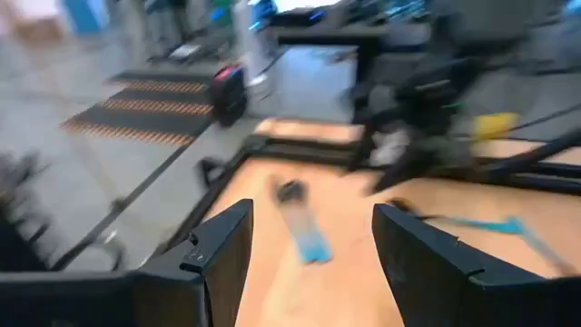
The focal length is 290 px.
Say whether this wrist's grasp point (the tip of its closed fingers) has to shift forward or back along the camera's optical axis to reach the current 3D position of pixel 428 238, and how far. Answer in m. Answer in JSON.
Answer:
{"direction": "back", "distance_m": 0.034}

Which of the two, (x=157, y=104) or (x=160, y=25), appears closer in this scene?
(x=157, y=104)

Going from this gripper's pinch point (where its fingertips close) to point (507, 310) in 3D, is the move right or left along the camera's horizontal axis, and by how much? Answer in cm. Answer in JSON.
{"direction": "right", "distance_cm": 2.7}

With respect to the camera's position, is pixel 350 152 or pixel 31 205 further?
pixel 31 205

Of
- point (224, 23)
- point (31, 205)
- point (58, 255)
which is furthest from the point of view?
point (224, 23)

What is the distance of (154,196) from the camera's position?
1.844m

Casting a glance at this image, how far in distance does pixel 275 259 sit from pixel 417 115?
28.4 cm

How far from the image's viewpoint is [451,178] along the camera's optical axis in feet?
1.873

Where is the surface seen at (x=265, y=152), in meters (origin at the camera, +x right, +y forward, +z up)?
(-0.061, 0.655, 0.032)

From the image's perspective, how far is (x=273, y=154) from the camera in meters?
0.656

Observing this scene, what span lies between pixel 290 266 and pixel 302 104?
2.463 metres

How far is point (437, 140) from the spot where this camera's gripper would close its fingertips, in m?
0.230

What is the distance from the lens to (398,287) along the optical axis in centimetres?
8.7

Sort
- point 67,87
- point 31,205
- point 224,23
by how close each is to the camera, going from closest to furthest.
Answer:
point 31,205
point 67,87
point 224,23

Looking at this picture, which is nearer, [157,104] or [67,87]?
[157,104]

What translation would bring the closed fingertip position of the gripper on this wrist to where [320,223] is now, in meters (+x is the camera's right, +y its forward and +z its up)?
(0.036, 0.388, -0.078)

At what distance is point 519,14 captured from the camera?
245 mm

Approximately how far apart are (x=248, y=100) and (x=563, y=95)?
9.075ft

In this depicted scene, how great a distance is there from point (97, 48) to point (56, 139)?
3.053 meters

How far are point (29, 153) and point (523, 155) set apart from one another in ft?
10.234

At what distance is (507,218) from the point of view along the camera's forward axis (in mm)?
483

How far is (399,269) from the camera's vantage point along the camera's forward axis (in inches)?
3.41

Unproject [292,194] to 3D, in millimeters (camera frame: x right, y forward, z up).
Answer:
(0, 559, -54)

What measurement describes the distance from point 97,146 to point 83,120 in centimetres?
65.6

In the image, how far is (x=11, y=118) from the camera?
2.866m

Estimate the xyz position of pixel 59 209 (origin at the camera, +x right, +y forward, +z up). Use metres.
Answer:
(-1.438, 1.791, -0.265)

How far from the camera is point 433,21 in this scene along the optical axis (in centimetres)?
32.8
